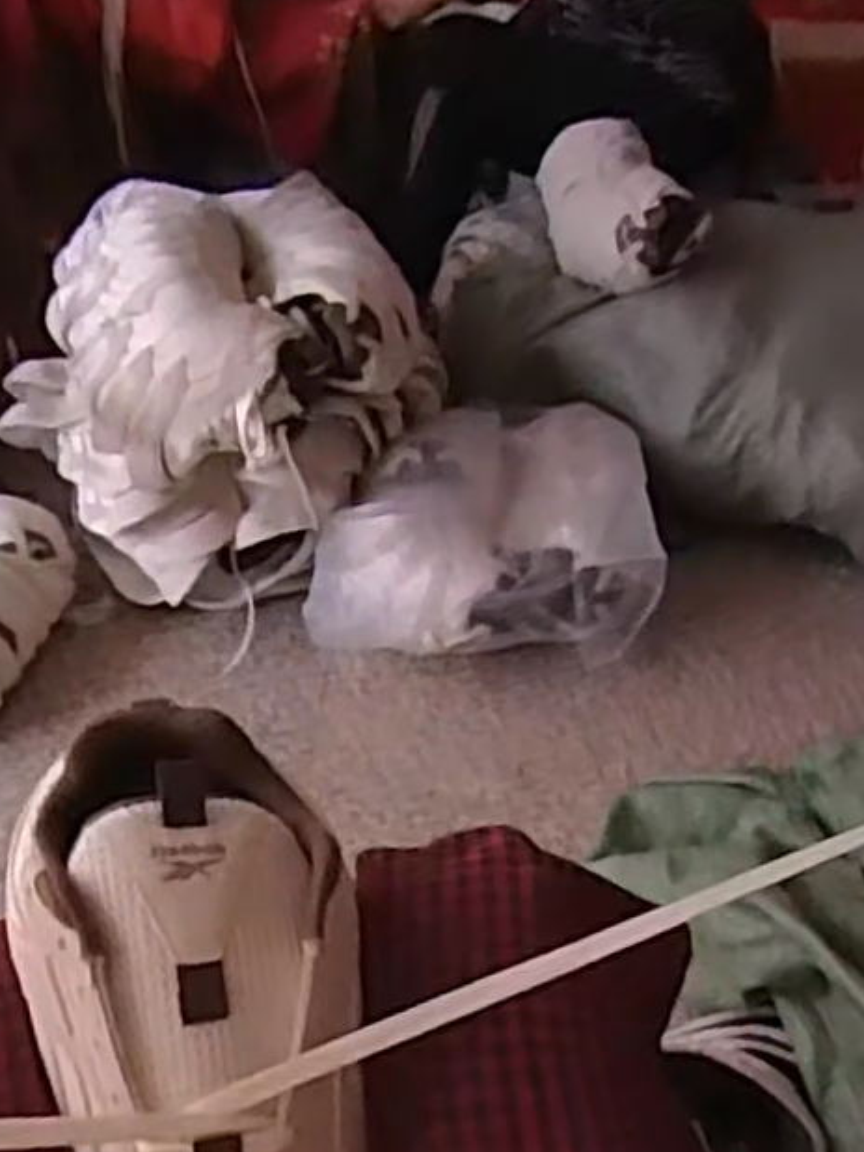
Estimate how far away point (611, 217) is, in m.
1.464
